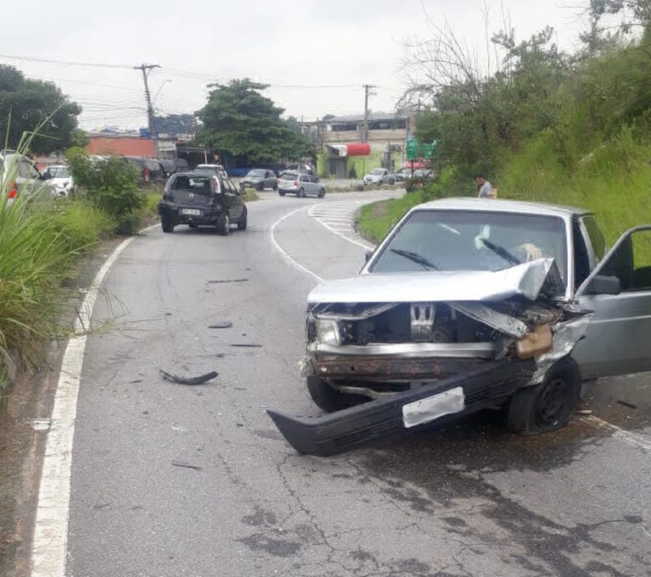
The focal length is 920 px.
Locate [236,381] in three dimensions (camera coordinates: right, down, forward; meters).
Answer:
(-0.78, 0.82, 8.12)

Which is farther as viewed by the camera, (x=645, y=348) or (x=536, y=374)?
(x=645, y=348)

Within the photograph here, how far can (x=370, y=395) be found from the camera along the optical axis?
6.20 metres

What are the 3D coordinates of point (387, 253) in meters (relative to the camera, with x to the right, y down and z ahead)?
(0.52, -0.29, 7.73)

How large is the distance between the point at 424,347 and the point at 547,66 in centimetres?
2272

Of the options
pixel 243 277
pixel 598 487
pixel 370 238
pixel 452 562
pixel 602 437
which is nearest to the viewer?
pixel 452 562

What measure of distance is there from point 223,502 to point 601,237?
188 inches

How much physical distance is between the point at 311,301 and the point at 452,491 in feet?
5.45

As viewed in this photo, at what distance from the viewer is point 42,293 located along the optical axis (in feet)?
26.4

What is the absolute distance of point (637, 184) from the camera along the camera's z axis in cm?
1759

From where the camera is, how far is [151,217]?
3034 centimetres

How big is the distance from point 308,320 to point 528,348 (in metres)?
1.53

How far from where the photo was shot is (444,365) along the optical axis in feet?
19.3

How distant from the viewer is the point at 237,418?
273 inches

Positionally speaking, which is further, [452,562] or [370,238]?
[370,238]

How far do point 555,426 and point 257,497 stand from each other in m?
2.33

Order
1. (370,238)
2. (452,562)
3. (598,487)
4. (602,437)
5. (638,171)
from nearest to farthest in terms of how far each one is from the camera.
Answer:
(452,562) < (598,487) < (602,437) < (638,171) < (370,238)

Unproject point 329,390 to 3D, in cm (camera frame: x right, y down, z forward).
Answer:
(3, 73, 663)

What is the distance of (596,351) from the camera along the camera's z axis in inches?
265

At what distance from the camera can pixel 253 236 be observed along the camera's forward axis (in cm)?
2528

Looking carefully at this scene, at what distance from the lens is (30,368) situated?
8.05 m

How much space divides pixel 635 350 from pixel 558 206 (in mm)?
1745

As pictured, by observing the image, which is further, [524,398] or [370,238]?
[370,238]
